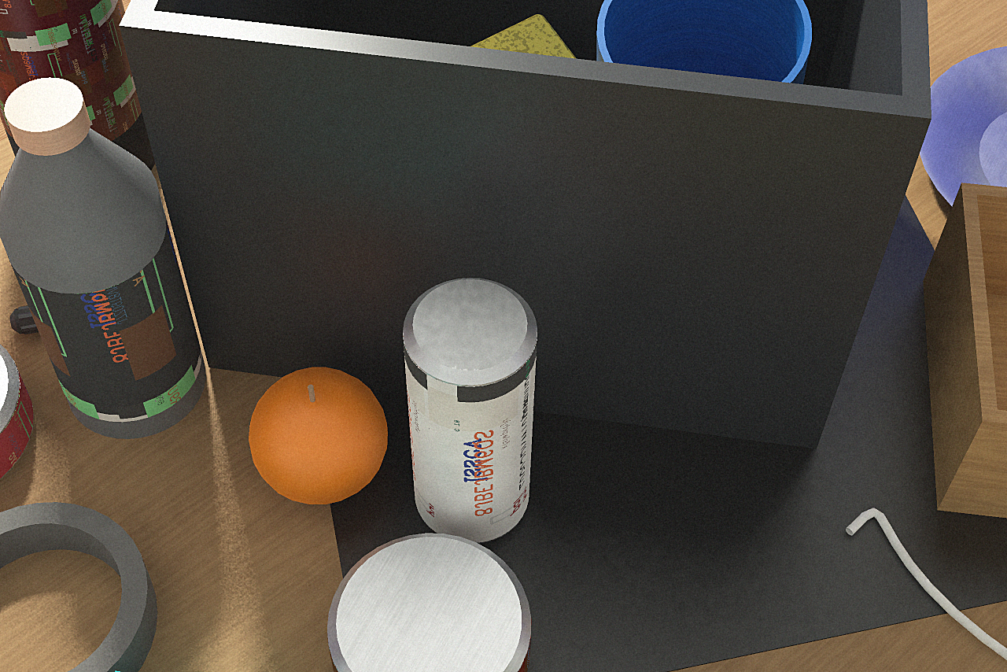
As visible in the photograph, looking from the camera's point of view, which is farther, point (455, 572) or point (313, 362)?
point (313, 362)

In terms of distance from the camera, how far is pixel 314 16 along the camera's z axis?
0.772 m

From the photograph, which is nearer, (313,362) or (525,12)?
(313,362)

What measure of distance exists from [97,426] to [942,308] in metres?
0.413

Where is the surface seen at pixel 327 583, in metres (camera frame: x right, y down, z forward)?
(-0.079, 0.111, 0.644)

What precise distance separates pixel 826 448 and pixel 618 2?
23.6 cm

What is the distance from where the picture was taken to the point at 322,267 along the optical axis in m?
0.635

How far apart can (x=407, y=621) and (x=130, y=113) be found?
1.062 ft

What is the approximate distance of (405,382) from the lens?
697 mm

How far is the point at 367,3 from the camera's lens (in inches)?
29.88

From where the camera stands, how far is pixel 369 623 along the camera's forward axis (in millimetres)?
593

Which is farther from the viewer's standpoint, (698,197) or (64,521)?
(64,521)

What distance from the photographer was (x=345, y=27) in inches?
30.51

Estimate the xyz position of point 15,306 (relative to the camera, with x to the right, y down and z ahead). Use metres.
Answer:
(-0.250, -0.015, 0.736)

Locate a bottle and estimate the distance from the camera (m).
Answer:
(97, 267), 0.589 m

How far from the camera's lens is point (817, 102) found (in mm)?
517

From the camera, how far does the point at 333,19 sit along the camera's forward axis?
0.771 metres

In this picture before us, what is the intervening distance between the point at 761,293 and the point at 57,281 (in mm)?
293
